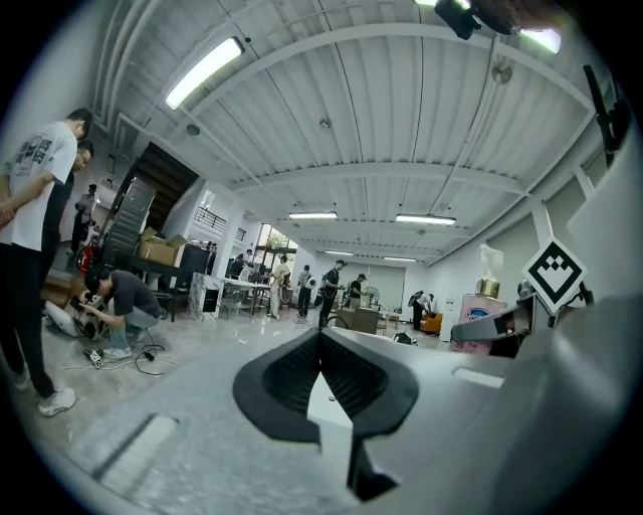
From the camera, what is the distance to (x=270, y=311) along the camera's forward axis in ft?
12.54

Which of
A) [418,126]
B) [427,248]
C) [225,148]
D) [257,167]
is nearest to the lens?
[418,126]

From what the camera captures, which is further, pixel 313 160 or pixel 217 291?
pixel 217 291

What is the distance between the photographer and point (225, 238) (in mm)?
3074

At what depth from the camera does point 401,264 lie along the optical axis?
5107 mm

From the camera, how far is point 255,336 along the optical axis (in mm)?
2273

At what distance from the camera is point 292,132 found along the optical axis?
1.71 metres

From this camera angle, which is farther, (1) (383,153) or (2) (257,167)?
(2) (257,167)

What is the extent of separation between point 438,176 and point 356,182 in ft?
4.41

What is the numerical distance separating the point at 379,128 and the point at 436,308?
19.110 ft

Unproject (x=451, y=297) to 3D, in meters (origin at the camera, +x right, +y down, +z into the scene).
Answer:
(4.104, 1.351, 3.832)

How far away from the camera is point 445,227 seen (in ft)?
10.37

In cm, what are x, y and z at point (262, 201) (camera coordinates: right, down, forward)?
(-152.5, -137.6, 369.4)

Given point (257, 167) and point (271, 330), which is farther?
point (271, 330)

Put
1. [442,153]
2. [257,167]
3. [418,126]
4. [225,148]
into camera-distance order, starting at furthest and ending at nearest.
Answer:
[257,167]
[225,148]
[442,153]
[418,126]

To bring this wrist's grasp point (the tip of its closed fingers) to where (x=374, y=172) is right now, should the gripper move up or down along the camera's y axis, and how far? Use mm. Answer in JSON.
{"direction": "up", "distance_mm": 1226}

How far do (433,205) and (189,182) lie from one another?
5.01 meters

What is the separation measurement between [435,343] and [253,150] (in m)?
5.83

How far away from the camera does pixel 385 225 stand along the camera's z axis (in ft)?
12.06

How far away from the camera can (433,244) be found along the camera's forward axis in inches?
171.69

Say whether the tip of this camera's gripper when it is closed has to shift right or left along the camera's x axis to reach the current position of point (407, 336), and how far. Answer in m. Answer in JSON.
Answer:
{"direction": "right", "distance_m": 1.142}

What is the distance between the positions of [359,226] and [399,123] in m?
2.70

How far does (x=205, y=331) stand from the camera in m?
1.83

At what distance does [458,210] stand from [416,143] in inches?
78.49

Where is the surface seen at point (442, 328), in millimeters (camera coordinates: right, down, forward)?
(3497, 2139, 3441)

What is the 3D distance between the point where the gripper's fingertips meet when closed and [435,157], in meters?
2.58

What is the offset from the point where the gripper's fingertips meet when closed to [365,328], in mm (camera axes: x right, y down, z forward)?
(832, 1367, 2574)
